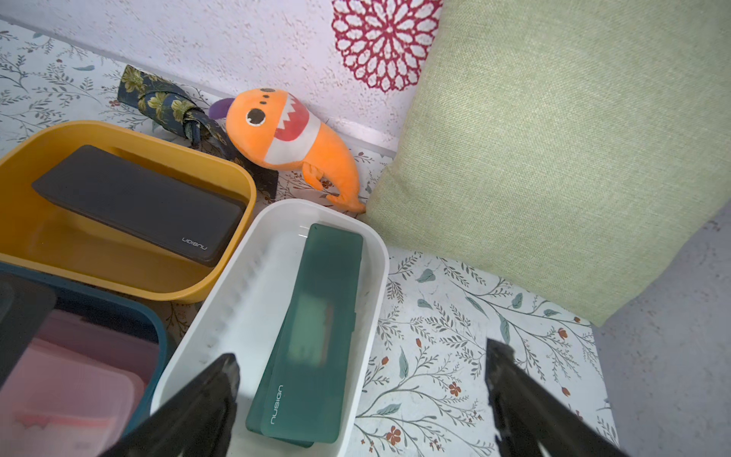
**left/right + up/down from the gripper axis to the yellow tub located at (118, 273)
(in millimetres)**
Aligning the claw with the yellow tub located at (118, 273) in the tool frame takes 281 mm left and 89 mm down.

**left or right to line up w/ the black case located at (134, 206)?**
Confirmed: left.

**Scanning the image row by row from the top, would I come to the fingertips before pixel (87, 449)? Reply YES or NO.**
YES.

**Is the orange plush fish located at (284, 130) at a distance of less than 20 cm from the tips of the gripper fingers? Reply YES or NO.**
NO

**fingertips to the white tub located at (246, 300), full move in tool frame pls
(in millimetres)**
In the end effector's own frame, reaching the white tub located at (246, 300) takes a move of 142 mm left, 126 mm down and 172 mm forward.

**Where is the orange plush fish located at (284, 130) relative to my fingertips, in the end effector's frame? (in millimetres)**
The hand-frame displacement from the fingertips to the orange plush fish located at (284, 130) is 108 mm left, 39 mm up and 296 mm forward.

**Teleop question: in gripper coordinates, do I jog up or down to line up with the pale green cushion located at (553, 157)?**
In the gripper's own frame, the vertical direction toward the pale green cushion located at (553, 157) is up.

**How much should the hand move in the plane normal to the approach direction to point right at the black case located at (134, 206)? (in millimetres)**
The sideways and vertical offset from the gripper's axis to the black case located at (134, 206) is 251 mm left and 21 mm down.

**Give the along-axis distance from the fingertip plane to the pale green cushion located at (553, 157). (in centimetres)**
The pale green cushion located at (553, 157) is 20.1 cm ahead.

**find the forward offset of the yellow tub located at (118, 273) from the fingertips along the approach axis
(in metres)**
It's 0.172 m.

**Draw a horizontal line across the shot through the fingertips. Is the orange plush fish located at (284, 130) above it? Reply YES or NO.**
YES.

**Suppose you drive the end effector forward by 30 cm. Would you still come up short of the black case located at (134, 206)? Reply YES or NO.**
NO

